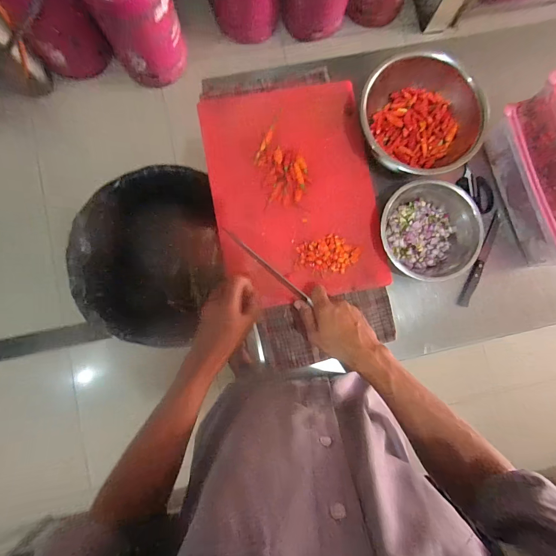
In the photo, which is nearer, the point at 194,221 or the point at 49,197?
the point at 194,221

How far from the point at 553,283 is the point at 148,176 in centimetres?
94.2

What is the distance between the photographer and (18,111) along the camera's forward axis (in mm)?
1363

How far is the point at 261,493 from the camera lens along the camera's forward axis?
0.251m

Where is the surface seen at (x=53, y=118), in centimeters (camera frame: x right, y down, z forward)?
(-103.7, -73.7, 146.6)

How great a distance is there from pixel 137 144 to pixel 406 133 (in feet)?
5.393

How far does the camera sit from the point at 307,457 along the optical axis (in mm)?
297

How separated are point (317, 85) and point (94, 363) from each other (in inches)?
53.83

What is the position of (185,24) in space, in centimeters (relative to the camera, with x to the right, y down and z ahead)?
(-41.1, -112.8, 140.8)

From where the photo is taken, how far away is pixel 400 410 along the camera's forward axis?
0.411 m

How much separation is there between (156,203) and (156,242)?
10.6 cm

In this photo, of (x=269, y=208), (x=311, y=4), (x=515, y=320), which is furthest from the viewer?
(x=311, y=4)

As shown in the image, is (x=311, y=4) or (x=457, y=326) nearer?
(x=457, y=326)

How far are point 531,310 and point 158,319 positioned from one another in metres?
0.866

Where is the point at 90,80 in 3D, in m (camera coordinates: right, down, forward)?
(-0.890, -0.939, 1.506)

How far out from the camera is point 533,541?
278 mm

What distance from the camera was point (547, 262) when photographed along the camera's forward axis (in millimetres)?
588

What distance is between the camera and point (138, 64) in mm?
1343

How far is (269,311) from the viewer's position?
56.2 centimetres

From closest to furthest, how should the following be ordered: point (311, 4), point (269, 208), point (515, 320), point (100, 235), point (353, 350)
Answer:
point (353, 350), point (269, 208), point (515, 320), point (100, 235), point (311, 4)

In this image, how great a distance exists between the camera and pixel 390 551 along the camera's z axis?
195 mm

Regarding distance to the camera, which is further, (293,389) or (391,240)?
(391,240)

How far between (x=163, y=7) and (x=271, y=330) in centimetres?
130.8
